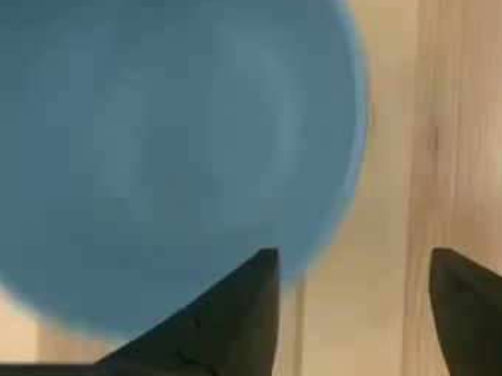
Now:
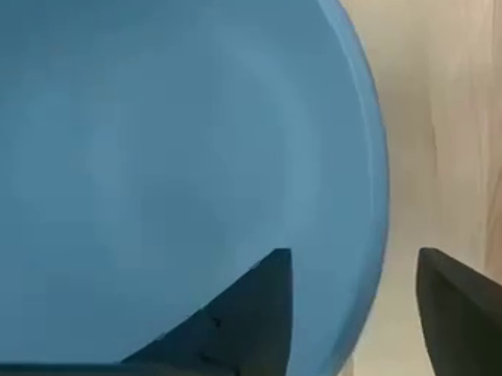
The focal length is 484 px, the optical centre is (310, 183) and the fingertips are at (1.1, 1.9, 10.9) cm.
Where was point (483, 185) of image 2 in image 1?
[408, 149]
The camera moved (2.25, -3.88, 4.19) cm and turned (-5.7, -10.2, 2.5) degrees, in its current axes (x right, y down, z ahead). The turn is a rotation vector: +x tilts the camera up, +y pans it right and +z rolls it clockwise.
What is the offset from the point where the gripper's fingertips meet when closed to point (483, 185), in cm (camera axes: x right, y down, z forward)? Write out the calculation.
Match in image 1: (408, 149)
Lens distortion: small
With the camera's turn undone = (408, 149) rotated by (5.7, 10.2, -2.5) degrees = (501, 90)
Disparity in y = 90 - 185 = -95 px
Pixels from centre = 90 - 183 = -93 px
Depth = (focal length · move down - pixels from centre · move ahead) / disparity = (484 · (-3.88) - (-93) · 4.19) / (-95) = (-1877.92 - (-389.67)) / (-95) = -1488.25 / (-95) = 15.7 cm
Right of the camera = (x - centre x) · depth / focal length = (483 - 310) · 15.7 / 484 = 5.6 cm
Down from the camera = (y - centre y) · depth / focal length = (185 - 183) · 15.7 / 484 = 0.1 cm
From the fingertips = (right, down, depth) - fingertips = (5.6, 0.1, 15.7) - (1.1, 1.9, 10.9) = (4.5, -1.8, 4.8) cm
Between the fingers? no
